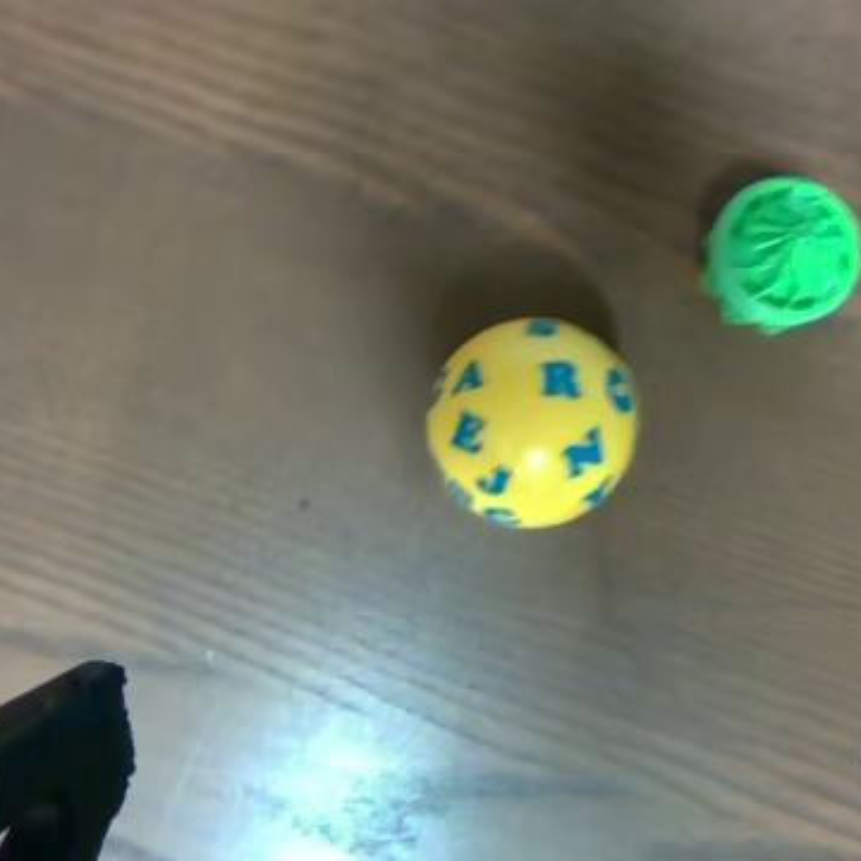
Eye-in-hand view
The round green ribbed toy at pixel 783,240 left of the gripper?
no
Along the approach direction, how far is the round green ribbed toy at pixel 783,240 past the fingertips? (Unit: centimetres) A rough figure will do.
20 cm
